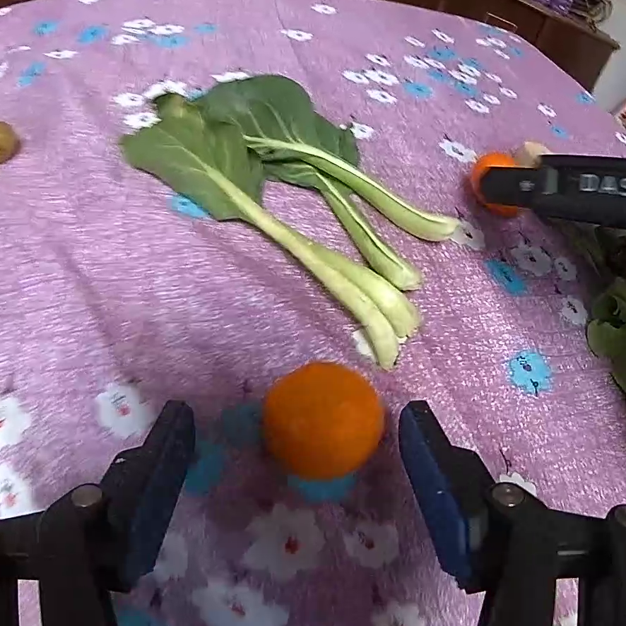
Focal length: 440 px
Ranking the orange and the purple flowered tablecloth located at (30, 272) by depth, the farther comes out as the purple flowered tablecloth.
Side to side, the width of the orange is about 3.6 cm.
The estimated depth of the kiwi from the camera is 18.4 cm.
